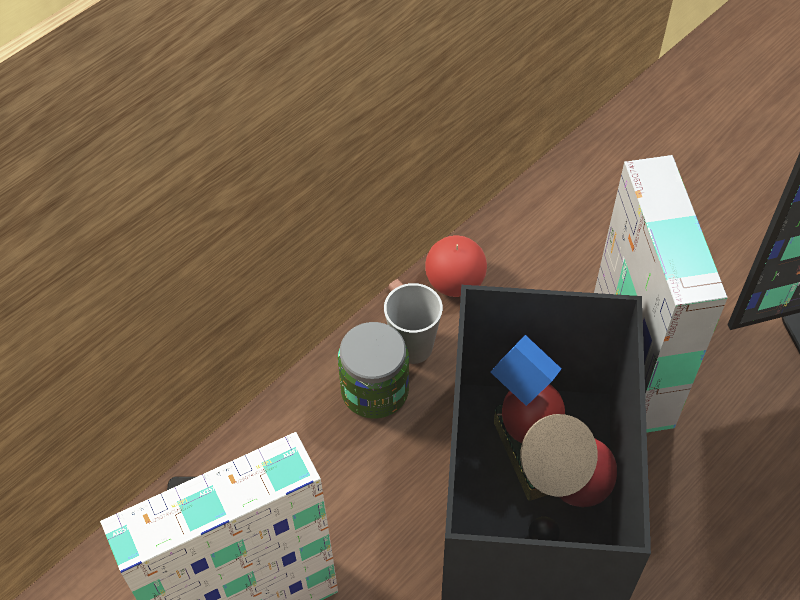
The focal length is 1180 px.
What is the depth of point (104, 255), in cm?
159.8
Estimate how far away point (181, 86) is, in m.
1.502
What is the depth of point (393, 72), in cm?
185.9
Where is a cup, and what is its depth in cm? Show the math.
Position in the image: (414, 315)
Opposite edges: (399, 286), (433, 345)
Apparent span = sqrt((433 - 399)**2 + (345 - 286)**2) = 68 px
Actual span ~ 8.5 cm
Distance = focal length * actual span / apparent span = 1180 * 8.5 / 68 = 147.5 cm
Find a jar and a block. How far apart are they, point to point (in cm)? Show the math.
Jar: at (373, 370), depth ~ 139.7 cm
Block: at (526, 370), depth ~ 131.5 cm
Gap in the image plane ~ 17.2 cm
Depth gap = 139.7 - 131.5 = 8.2 cm
Distance = sqrt(gap in the image plane**2 + depth gap**2) = sqrt(17.2**2 + 8.2**2) = 19.1 cm
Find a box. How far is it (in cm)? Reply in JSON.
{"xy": [665, 279], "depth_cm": 123.5}
